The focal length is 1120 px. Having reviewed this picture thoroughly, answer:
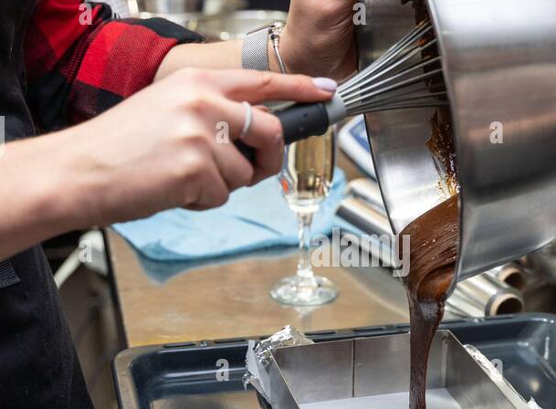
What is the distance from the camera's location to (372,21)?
1.16 m

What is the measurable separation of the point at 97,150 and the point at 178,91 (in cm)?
7

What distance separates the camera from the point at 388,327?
1.32m

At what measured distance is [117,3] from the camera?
251 cm

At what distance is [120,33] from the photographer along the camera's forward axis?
4.01ft

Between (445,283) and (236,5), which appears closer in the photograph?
(445,283)

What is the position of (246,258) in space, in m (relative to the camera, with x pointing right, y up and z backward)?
(-0.05, -0.08, -1.62)

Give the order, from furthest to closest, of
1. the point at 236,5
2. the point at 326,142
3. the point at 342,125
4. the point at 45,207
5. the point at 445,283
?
the point at 236,5 > the point at 342,125 > the point at 326,142 > the point at 445,283 > the point at 45,207

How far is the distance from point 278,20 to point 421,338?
1.27 meters

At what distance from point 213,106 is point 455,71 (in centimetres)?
17

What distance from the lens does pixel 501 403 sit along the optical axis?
41.8 inches

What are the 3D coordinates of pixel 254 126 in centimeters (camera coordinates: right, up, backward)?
(-2, 6, -84)

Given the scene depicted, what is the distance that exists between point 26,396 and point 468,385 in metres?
0.44

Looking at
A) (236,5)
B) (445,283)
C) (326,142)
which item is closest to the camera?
(445,283)

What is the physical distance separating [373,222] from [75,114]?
514mm

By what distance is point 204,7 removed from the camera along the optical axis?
248 centimetres

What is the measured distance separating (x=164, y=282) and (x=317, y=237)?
0.24 meters

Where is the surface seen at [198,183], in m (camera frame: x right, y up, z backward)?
(-0.06, 0.01, -0.81)

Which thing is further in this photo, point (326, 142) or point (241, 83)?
point (326, 142)

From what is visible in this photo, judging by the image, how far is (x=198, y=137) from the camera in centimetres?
80

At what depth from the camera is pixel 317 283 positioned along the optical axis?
4.97 feet

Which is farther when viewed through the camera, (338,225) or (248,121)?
(338,225)

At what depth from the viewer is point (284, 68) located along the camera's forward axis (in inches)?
48.4
